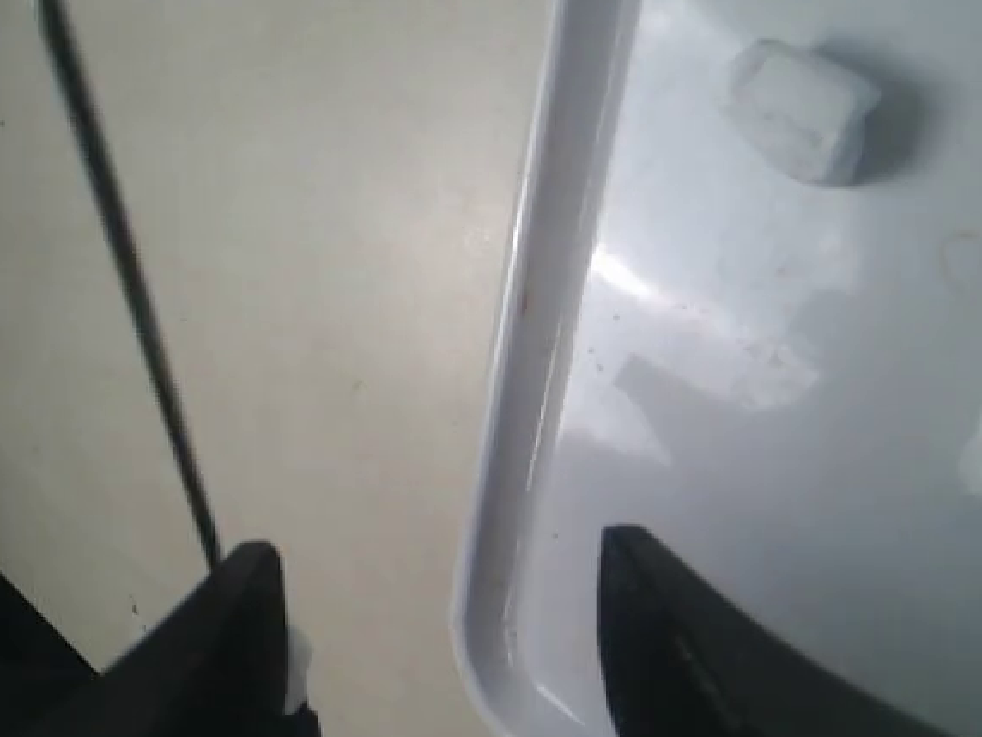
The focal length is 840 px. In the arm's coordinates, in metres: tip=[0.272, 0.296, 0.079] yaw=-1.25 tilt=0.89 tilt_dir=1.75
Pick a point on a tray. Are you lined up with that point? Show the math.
Tray: pixel (740, 349)
Going straight down, the gripper lands at: (774, 469)
Error right in the image ≈ -0.010 m
Error up in the image ≈ 0.023 m
Image right, in the arm's axes = (cos(yaw), sin(yaw)) = (cos(-1.25), sin(-1.25)) = (0.315, -0.949)
Image up, in the arm's axes = (-sin(yaw), cos(yaw)) = (0.949, 0.315)
Move = error right × image right + error up × image up = -0.010 × (0.315, -0.949) + 0.023 × (0.949, 0.315) = (0.019, 0.017) m
Target = tip + move = (0.272, 0.296) + (0.019, 0.017) = (0.291, 0.313) m
Length of the move = √(0.019² + 0.017²) = 0.025 m
Lined up (within 0.02 m)? 0.025 ≥ 0.02, so no
